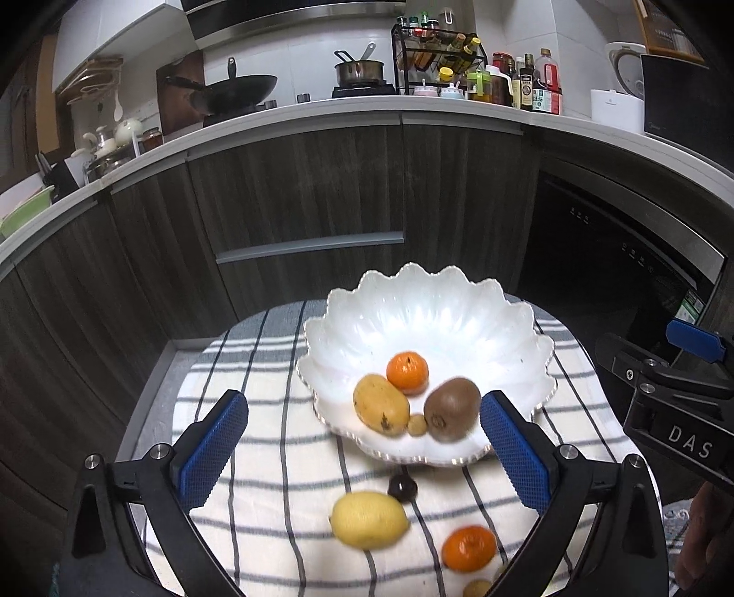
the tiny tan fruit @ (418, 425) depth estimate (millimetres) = 260
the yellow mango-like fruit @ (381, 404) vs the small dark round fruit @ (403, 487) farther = yellow mango-like fruit
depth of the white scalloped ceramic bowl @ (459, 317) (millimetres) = 382
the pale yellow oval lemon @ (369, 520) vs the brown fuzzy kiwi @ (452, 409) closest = pale yellow oval lemon
